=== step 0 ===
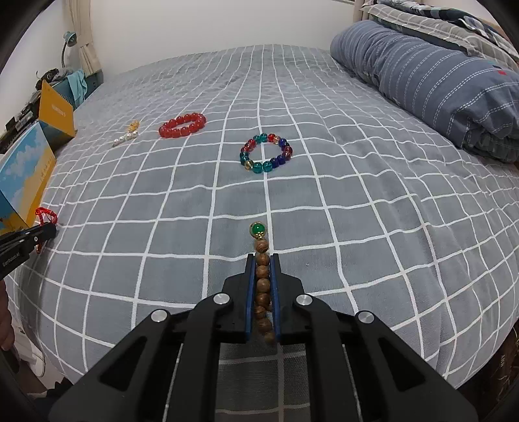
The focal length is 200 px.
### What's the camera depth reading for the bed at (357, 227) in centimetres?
15.2

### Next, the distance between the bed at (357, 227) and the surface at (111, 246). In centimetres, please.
21.1

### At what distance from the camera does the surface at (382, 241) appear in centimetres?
14.1

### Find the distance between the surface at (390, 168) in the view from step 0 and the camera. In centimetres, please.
19.1

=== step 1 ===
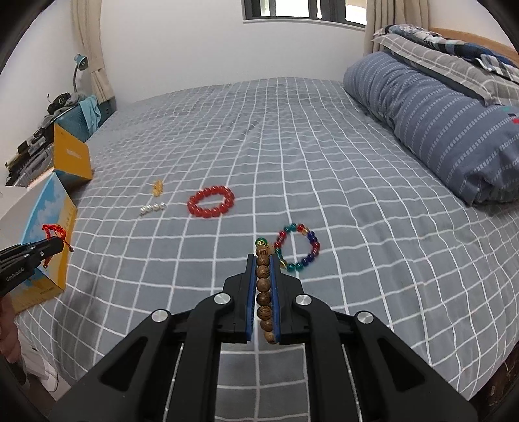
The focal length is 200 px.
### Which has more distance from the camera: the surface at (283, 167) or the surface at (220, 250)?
surface at (283, 167)

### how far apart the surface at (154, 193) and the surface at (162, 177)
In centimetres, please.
6.5

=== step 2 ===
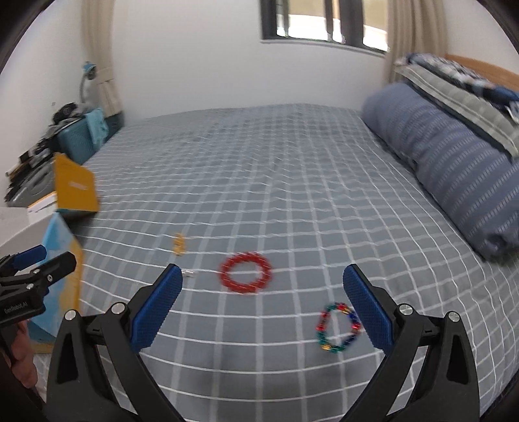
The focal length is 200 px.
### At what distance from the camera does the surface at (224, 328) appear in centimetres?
21.6

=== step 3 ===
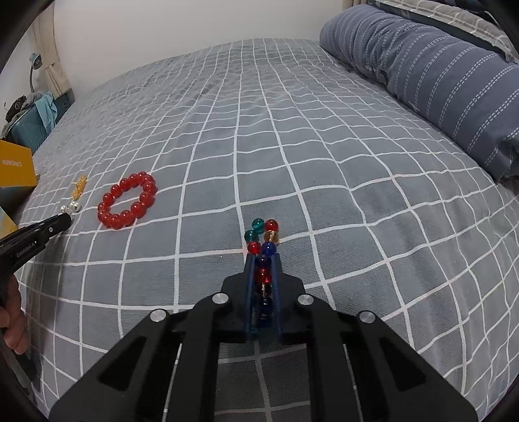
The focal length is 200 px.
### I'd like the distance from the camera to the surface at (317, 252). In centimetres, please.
13.0

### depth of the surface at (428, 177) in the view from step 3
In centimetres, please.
15.7

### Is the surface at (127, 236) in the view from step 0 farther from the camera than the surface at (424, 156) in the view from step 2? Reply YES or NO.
NO.

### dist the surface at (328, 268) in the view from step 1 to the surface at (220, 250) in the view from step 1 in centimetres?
13.4

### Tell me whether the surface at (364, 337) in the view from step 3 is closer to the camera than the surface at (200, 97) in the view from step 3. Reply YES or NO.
YES.

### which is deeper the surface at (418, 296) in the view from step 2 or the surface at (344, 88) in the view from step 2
surface at (344, 88) in the view from step 2

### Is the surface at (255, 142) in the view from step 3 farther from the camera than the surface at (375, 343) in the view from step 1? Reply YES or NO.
YES.

